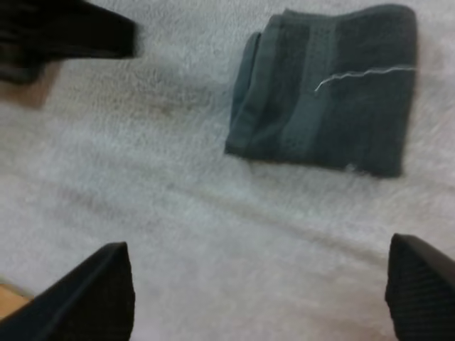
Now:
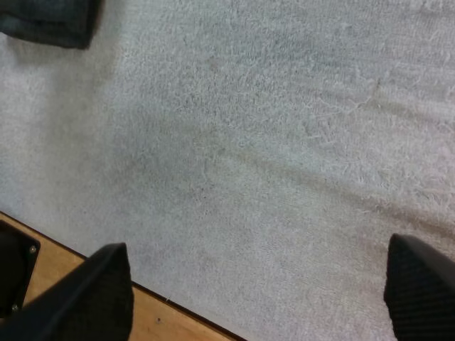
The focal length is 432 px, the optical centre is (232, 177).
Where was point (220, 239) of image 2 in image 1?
[165, 271]
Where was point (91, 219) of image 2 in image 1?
[27, 253]
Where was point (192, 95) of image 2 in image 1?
[143, 134]
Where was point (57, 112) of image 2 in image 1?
[0, 145]
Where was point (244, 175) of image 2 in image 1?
[191, 209]
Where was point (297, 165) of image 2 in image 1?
[242, 200]
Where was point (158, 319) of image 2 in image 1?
out of view
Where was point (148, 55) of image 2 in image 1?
[101, 97]
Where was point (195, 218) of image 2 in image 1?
[140, 250]
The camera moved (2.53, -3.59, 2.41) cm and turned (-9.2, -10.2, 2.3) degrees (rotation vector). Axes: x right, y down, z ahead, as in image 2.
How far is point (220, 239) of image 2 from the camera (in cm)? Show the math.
In image 1: (165, 271)
Lens distortion: small
Corrected for the turn = (165, 271) rotated by (9.2, 10.2, -2.3) degrees = (246, 200)
Shift in y = 200 - 239 = -39 px
Pixels from centre = 200 - 177 = 23 px
Depth = (focal length * move down - pixels from centre * move ahead) / shift = (432 * (-3.59) - 23 * 2.41) / (-39) = (-1550.88 - 55.43) / (-39) = -1606.31 / (-39) = 41.2 cm
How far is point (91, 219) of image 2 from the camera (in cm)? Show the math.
In image 1: (27, 253)
Lens distortion: small
Corrected for the turn = (27, 253) rotated by (9.2, 10.2, -2.3) degrees = (119, 186)
Shift in y = 186 - 219 = -33 px
Pixels from centre = 186 - 177 = 9 px
Depth = (focal length * move down - pixels from centre * move ahead) / shift = (432 * (-3.59) - 9 * 2.41) / (-33) = (-1550.88 - 21.69) / (-33) = -1572.57 / (-33) = 47.7 cm
